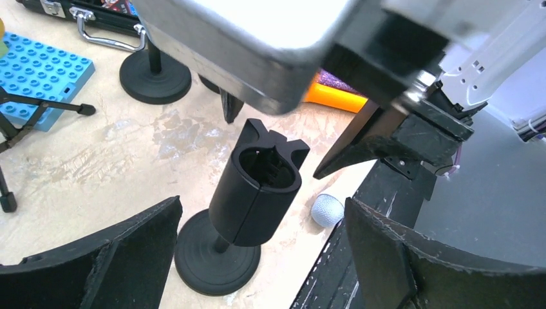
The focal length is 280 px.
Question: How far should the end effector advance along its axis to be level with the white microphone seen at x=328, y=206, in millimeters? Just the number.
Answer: 128

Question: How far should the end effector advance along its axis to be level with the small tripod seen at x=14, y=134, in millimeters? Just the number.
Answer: 161

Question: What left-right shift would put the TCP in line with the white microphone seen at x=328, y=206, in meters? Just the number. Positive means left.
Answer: -0.081

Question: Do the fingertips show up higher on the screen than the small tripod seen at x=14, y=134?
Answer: no

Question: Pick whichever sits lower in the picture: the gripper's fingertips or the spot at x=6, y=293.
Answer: the spot at x=6, y=293

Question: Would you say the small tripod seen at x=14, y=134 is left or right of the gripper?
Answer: left

